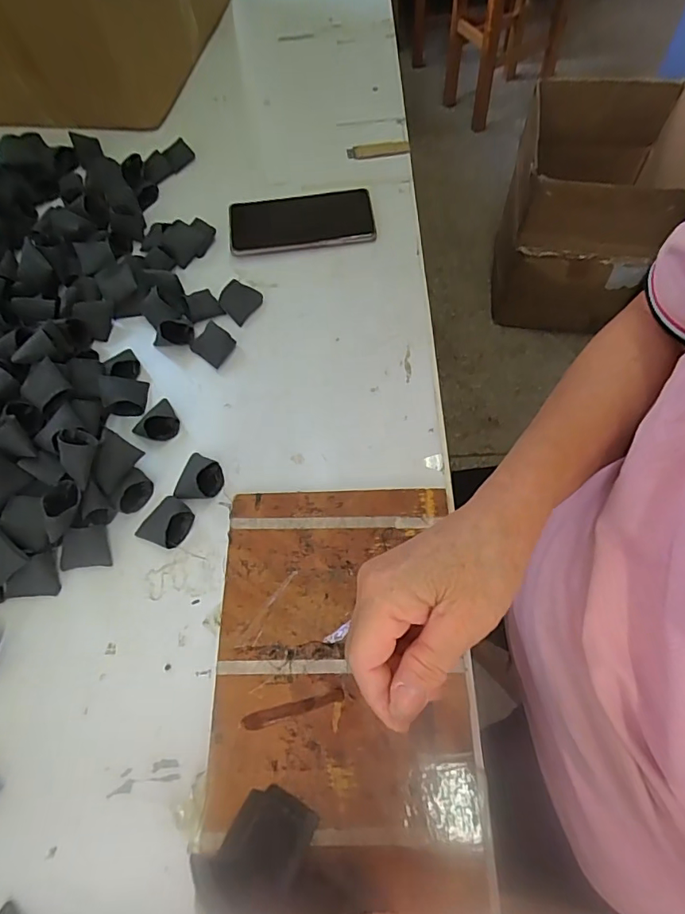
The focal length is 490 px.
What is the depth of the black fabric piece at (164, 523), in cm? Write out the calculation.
Edge pixels: (184, 502), (150, 542)
Real size ≈ 4.4 cm
Apparent size = sqrt((184 - 150)^2 + (542 - 502)^2) = 52 px
Distance from the camera = focal length * real size / apparent size = 490 * 4.4 / 52 = 41.5 cm
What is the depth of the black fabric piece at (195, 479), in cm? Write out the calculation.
Edge pixels: (176, 483), (224, 483)
Real size ≈ 4.1 cm
Apparent size = 224 - 176 = 48 px
Distance from the camera = focal length * real size / apparent size = 490 * 4.1 / 48 = 41.9 cm
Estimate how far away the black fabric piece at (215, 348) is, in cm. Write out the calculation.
Edge pixels: (200, 334), (229, 356)
Real size ≈ 3.7 cm
Apparent size = sqrt((229 - 200)^2 + (356 - 334)^2) = 36 px
Distance from the camera = focal length * real size / apparent size = 490 * 3.7 / 36 = 50.4 cm
